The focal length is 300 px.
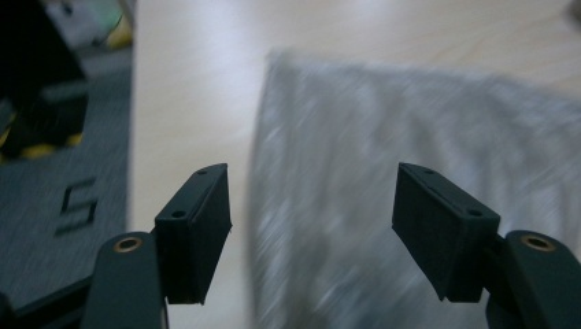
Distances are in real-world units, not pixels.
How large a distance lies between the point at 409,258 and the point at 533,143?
13.0 cm

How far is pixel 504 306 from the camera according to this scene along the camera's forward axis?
0.062 meters

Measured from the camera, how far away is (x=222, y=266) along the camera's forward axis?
162 mm

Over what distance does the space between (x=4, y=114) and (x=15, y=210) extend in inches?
15.10

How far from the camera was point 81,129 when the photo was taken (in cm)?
132.1

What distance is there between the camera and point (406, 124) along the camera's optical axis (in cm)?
22.3

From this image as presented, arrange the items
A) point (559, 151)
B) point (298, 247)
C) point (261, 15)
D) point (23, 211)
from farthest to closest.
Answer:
point (23, 211) → point (261, 15) → point (559, 151) → point (298, 247)

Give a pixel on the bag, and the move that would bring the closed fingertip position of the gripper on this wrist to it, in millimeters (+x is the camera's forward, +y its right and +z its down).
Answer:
(411, 151), offset (92, 75, -17)

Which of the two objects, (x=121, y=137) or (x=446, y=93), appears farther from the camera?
(x=121, y=137)

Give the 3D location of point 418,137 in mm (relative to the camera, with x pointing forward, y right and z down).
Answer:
(213, 92, -20)

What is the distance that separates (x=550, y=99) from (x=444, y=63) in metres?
0.084

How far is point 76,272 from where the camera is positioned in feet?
2.982

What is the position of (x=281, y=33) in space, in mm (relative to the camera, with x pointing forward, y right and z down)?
(330, -10, -147)

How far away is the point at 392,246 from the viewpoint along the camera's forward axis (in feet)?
0.534

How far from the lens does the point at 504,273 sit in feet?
0.201

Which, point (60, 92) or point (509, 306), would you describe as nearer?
point (509, 306)

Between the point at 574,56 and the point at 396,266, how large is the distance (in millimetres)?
268

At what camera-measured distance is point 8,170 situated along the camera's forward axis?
1190mm
